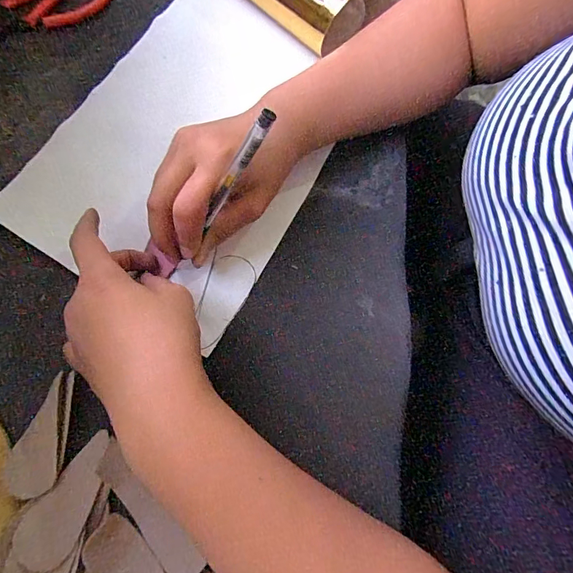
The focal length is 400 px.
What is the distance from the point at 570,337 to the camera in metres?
0.22

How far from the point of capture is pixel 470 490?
246mm

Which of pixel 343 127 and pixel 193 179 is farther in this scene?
pixel 343 127

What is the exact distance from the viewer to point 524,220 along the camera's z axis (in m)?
0.24

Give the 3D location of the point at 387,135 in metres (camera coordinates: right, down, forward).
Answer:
(0.079, -0.122, 0.329)

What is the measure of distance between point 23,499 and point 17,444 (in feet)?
0.10

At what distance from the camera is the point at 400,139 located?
0.33 metres

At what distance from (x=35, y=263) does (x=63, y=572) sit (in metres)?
0.19

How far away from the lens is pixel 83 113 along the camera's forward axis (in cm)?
32.9

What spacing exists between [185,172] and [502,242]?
0.20 meters

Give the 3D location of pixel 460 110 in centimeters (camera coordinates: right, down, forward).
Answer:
(13.4, -13.9, 32.6)

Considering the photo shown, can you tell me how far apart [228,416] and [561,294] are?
18.4 centimetres

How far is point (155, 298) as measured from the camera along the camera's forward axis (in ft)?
0.70

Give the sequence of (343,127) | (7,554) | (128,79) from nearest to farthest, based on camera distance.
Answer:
(7,554) → (343,127) → (128,79)

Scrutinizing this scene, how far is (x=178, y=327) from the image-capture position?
20.9 centimetres

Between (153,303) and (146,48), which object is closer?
(153,303)

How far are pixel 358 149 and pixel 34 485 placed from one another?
320mm

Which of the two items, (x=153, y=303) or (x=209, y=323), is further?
(x=209, y=323)

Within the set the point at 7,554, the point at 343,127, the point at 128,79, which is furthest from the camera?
the point at 128,79

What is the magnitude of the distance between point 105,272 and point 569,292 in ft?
0.80

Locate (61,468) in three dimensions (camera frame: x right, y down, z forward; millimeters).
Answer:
(-133, 106, 227)

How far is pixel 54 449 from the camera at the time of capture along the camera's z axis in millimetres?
231

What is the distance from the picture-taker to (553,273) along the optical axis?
227mm
